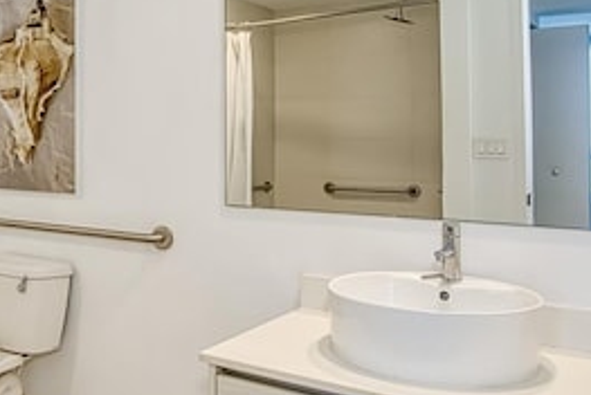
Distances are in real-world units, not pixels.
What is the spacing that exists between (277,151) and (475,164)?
55cm

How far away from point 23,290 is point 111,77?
2.74 feet

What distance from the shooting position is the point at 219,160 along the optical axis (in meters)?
2.19

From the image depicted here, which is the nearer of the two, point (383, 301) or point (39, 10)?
point (383, 301)

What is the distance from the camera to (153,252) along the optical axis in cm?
231

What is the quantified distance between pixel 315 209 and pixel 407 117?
36 centimetres

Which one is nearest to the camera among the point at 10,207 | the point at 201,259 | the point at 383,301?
the point at 383,301

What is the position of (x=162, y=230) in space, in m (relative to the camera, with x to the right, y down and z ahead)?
(-0.45, 0.11, 2.26)

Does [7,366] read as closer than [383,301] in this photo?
No

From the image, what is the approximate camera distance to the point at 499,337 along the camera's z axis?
4.85ft

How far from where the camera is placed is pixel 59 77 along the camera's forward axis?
244 cm

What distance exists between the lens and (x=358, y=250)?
78.9 inches

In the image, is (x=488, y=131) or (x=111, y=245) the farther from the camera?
(x=111, y=245)

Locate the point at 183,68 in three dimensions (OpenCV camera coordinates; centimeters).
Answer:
(-37, -43, 222)

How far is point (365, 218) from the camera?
6.58ft

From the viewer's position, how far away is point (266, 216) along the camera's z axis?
83.7 inches

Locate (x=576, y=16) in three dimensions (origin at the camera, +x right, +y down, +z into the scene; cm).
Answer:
(63, -43, 178)

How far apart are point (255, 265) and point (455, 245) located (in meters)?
0.60

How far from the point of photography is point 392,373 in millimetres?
1512

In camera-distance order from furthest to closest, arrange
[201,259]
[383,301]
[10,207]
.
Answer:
[10,207], [201,259], [383,301]

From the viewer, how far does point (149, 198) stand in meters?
2.31

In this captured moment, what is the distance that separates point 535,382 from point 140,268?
4.20 ft

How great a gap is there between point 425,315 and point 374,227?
55cm
